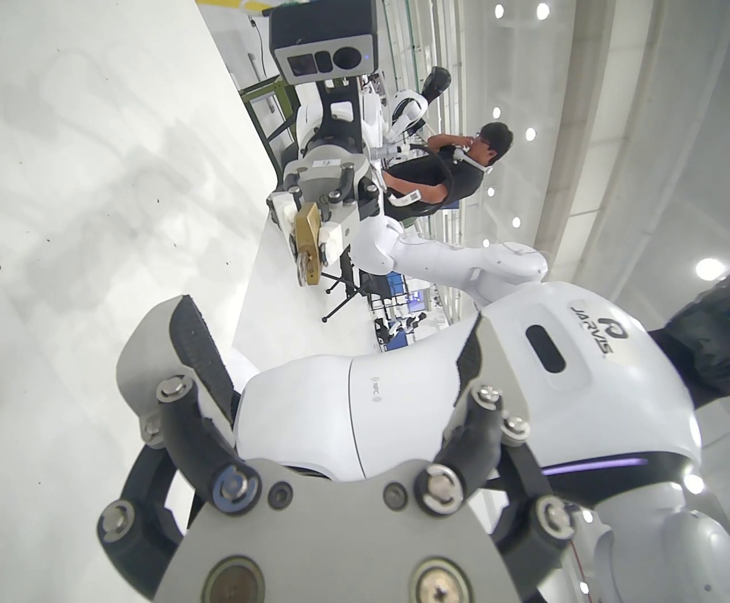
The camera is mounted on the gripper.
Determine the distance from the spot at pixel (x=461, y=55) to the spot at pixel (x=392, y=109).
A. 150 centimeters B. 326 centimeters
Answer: B.
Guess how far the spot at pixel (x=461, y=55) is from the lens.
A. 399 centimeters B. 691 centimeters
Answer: A.
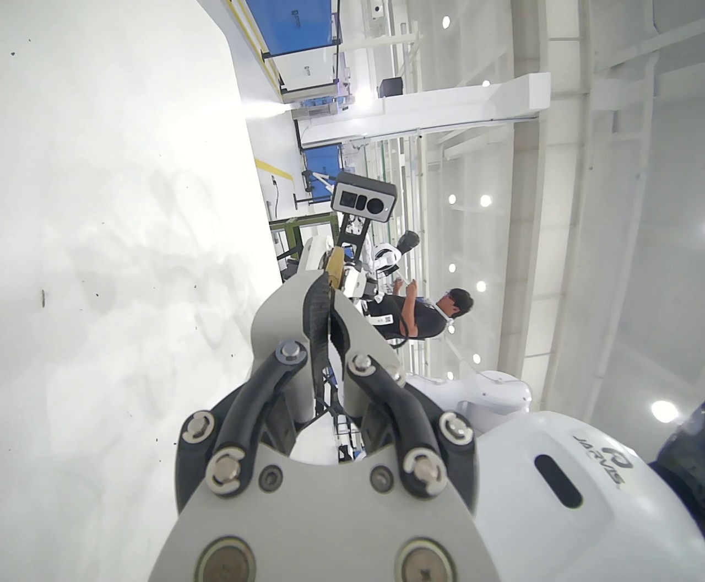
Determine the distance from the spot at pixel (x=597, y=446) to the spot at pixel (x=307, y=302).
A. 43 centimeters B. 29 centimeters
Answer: A.
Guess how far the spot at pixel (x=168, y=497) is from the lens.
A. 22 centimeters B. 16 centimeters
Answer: A.
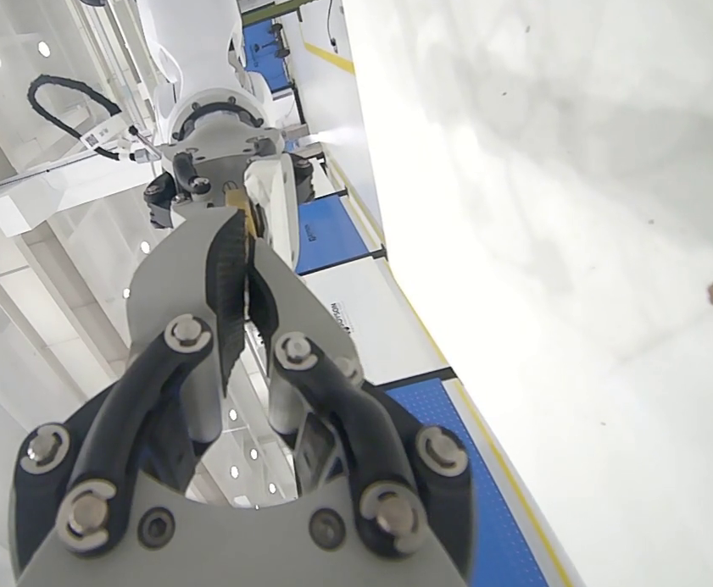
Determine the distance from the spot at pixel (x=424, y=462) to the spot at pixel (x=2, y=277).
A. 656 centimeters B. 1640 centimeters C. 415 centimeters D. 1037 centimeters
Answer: C.
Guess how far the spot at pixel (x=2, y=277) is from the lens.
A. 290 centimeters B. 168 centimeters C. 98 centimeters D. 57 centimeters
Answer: A.
